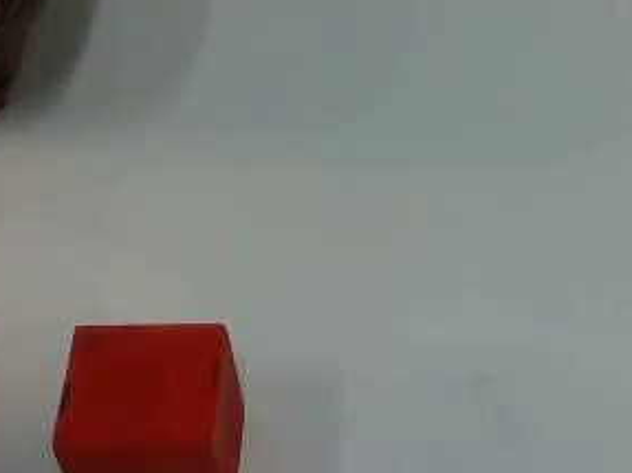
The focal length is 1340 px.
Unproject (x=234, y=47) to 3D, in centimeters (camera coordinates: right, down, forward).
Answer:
(-3.6, -8.5, 62.2)

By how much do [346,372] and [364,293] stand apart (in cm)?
3.9

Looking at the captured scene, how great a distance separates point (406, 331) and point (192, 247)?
9.5 centimetres

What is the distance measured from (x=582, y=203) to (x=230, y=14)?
20.1 cm

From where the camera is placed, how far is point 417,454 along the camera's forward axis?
454 millimetres

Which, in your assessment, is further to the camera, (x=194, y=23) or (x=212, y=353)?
(x=194, y=23)

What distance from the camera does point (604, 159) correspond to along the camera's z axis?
550mm

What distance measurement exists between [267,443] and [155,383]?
6.1cm

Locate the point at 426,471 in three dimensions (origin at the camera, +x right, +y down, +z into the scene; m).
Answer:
(0.037, 0.080, 0.449)

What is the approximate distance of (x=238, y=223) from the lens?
542 mm

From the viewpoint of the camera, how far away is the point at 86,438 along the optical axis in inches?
16.07

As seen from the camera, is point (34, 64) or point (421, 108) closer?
point (421, 108)

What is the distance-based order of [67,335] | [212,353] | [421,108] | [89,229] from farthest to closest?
1. [421,108]
2. [89,229]
3. [67,335]
4. [212,353]

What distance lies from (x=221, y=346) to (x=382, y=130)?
6.85 inches

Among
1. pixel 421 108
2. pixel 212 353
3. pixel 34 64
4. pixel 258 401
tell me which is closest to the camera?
pixel 212 353

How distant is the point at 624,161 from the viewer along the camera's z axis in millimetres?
548

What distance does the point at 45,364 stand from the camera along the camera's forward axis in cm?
50.0

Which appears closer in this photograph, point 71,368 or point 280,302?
point 71,368

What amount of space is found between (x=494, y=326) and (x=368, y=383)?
0.053 metres

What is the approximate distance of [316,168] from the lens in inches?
22.07

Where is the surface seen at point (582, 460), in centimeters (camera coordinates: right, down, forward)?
(9.0, 7.6, 44.6)

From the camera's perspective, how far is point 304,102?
1.940 ft

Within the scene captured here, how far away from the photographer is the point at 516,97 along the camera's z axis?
22.91 inches
